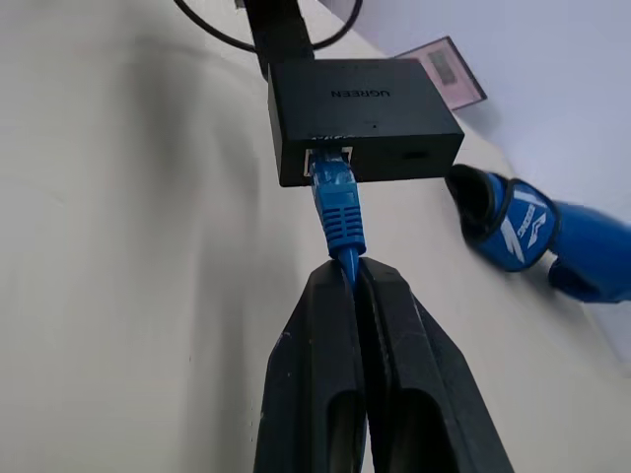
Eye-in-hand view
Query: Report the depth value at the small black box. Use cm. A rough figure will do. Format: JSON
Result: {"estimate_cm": 12}
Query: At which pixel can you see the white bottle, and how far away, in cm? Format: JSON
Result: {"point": null, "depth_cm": null}
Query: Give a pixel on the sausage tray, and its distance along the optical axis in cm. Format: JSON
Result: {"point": null, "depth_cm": null}
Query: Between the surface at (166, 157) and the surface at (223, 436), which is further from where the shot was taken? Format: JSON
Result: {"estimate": "surface at (166, 157)"}
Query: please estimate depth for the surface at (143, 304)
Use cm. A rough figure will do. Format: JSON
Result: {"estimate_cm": 15}
